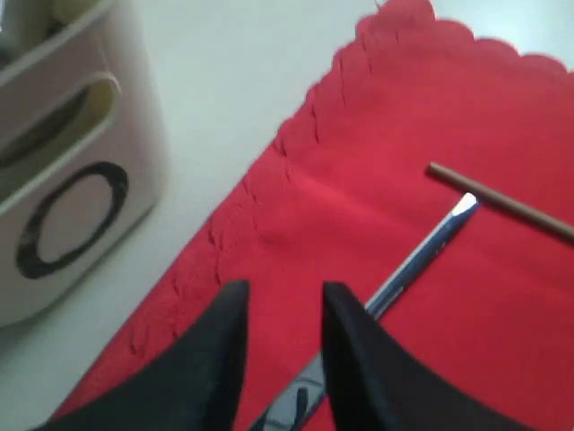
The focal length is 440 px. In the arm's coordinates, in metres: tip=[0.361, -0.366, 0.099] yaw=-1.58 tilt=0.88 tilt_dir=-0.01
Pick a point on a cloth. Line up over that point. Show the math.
Cloth: pixel (337, 201)
Going straight down, the gripper lands at: (287, 375)
Error right in the image ≈ 0.031 m
Error up in the image ≈ 0.099 m
Image right, in the arm's axes = (cos(yaw), sin(yaw)) = (cos(-1.58), sin(-1.58)) = (-0.009, -1.000)
Image up, in the arm's axes = (-sin(yaw), cos(yaw)) = (1.000, -0.009)
Move = error right × image right + error up × image up = 0.031 × (-0.009, -1.000) + 0.099 × (1.000, -0.009) = (0.099, -0.032) m
Target = tip + move = (0.361, -0.366) + (0.099, -0.032) = (0.460, -0.398) m
Distance to move = √(0.099² + (-0.032)²) = 0.104 m
Lined up before the move (within 0.02 m)? 0.104 ≥ 0.02, so no
